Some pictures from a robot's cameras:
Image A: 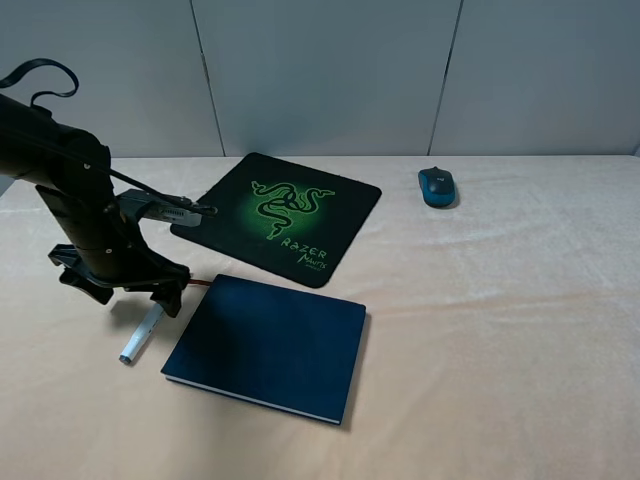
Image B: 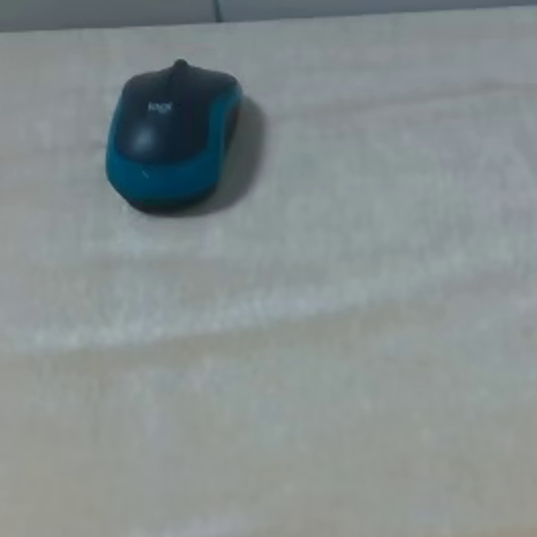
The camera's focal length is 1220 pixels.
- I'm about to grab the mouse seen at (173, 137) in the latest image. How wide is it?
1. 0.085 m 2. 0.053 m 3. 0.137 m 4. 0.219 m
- 2
